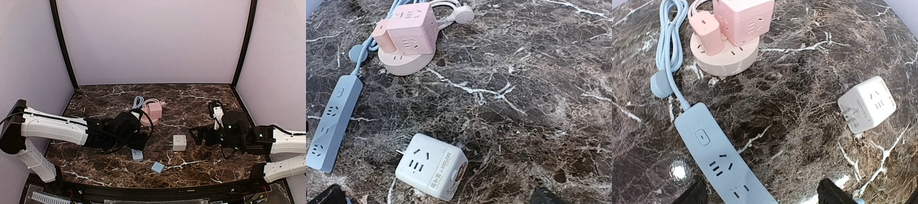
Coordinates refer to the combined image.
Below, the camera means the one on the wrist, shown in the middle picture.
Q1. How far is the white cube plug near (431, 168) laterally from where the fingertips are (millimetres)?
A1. Left 7mm

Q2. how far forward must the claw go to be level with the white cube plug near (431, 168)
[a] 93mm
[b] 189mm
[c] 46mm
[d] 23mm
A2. a

